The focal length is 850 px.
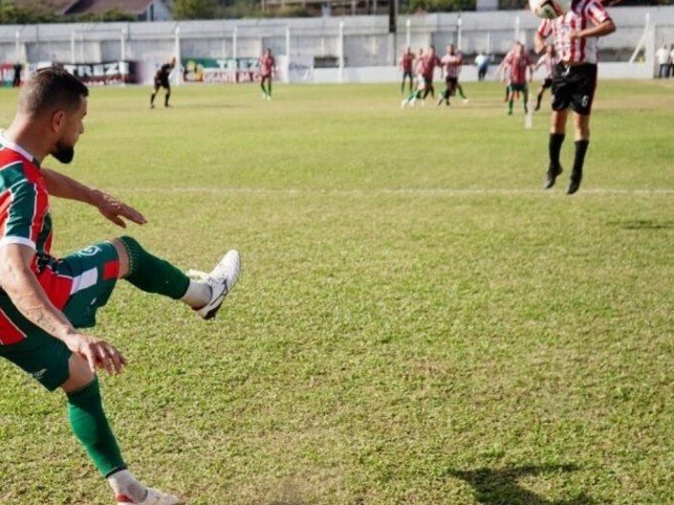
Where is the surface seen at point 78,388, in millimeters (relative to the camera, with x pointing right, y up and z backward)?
(-961, -504, -3175)

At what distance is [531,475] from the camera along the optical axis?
3449 millimetres

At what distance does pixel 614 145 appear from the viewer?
15765mm

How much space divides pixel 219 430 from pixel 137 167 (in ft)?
34.6

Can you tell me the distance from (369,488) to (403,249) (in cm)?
440

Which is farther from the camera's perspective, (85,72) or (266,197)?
(85,72)

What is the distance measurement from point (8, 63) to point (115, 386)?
212ft

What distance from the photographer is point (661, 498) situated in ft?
10.7

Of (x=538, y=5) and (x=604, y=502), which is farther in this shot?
(x=538, y=5)

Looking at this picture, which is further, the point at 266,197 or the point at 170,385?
the point at 266,197

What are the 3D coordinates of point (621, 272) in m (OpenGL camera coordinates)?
(2.27, -0.16, -6.71)

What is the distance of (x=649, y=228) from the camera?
837 cm

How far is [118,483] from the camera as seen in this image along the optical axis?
3.19m

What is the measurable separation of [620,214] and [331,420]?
605cm

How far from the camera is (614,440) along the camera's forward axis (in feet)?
12.3

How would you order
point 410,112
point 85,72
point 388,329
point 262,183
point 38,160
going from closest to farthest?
point 38,160, point 388,329, point 262,183, point 410,112, point 85,72

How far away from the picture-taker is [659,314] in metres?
5.63

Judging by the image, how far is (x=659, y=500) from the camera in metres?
3.24

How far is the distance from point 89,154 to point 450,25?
45.8 m

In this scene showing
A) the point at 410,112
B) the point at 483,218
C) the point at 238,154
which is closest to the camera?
the point at 483,218

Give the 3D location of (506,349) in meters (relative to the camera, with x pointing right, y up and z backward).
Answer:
(1.00, -0.57, -4.98)

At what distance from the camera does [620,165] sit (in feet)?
43.1

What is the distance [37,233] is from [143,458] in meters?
1.34
